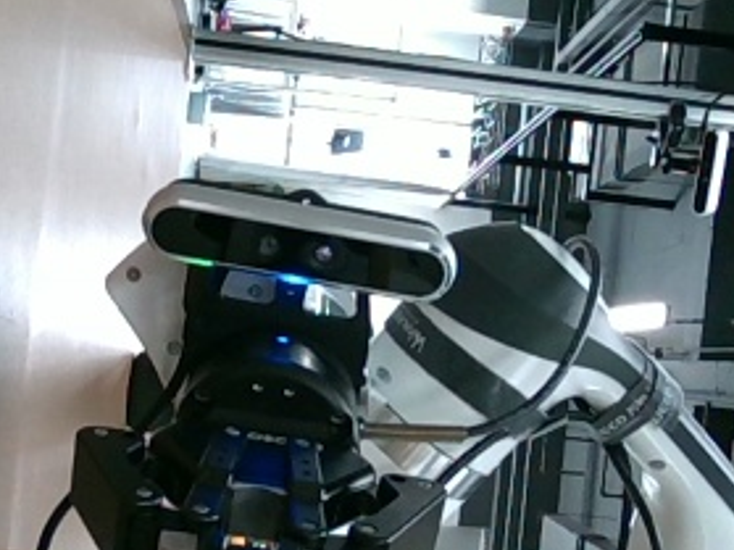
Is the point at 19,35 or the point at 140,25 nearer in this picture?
the point at 19,35

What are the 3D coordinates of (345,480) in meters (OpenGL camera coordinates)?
(-0.007, -0.066, -0.323)

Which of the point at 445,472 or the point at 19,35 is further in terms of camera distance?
the point at 19,35

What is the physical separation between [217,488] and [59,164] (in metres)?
0.463

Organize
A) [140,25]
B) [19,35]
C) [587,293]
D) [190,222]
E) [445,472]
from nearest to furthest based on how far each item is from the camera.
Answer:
[190,222] < [445,472] < [587,293] < [19,35] < [140,25]

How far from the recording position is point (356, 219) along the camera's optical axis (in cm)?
33.5

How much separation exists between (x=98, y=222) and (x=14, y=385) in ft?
0.877

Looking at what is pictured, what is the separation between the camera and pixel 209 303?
340 millimetres

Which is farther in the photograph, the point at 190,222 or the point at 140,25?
the point at 140,25

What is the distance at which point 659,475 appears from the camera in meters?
0.549

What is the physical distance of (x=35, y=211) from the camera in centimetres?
63.4

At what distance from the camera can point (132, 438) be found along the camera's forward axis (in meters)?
0.315

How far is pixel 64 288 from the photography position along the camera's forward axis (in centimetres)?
74.6

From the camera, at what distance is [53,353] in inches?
28.78

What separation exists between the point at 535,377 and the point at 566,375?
0.021 metres

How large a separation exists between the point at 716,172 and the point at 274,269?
1.243 m

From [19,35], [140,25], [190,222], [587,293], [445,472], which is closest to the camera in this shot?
[190,222]

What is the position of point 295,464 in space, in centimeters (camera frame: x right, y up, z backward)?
(-2.2, -5.8, -30.6)

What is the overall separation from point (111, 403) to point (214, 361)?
2.402 ft

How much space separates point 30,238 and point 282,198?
0.348 meters

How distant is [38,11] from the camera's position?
1.981 feet

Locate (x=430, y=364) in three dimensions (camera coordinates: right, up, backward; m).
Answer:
(0.030, -0.044, -0.490)

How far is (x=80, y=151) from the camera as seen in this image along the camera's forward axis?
761mm
